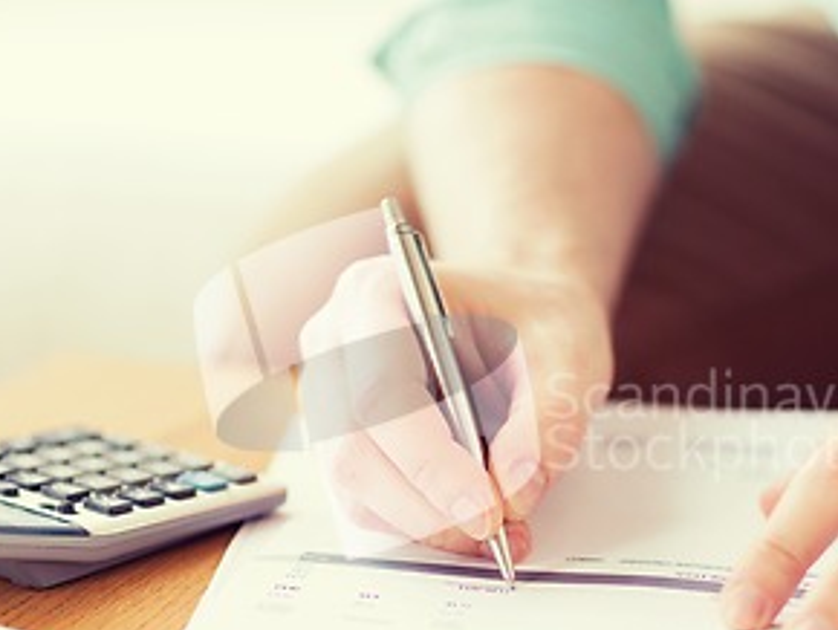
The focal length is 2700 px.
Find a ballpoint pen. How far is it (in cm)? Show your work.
Pixel: (440, 351)
Endpoints: (391, 200), (512, 588)
Span in pixels = √((512 - 391)² + (588 - 200)²) = 406 px
True span ≈ 13.1 cm
Distance from the camera = focal length × true span / span in pixels = 2700 × 13.1 / 406 = 87.1 cm
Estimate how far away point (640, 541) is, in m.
0.91
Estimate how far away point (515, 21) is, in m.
1.25
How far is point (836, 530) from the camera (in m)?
0.85
